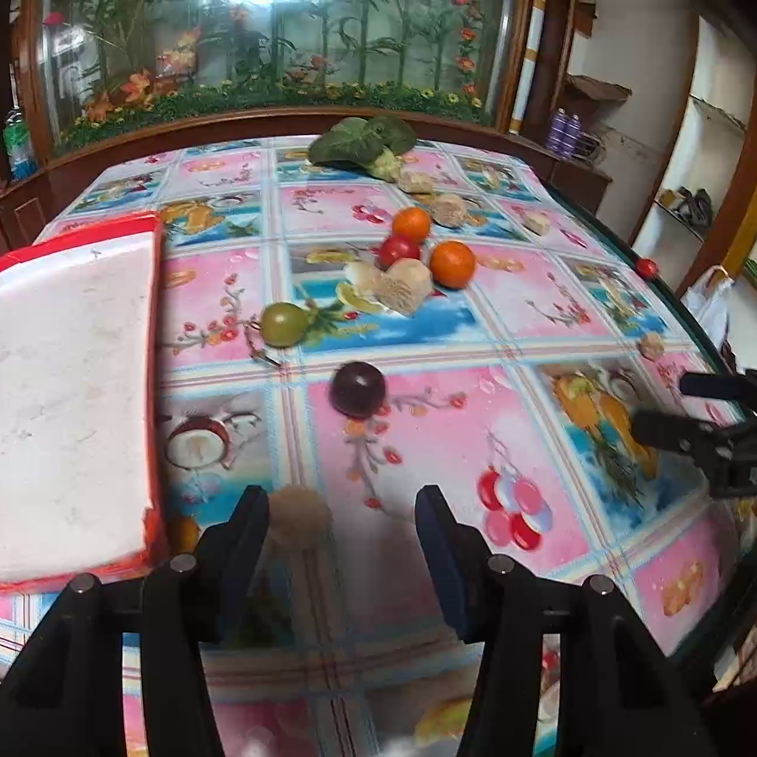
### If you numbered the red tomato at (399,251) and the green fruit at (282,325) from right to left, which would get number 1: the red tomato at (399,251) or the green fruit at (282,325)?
the red tomato

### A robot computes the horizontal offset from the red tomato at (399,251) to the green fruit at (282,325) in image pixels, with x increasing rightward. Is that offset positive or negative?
negative

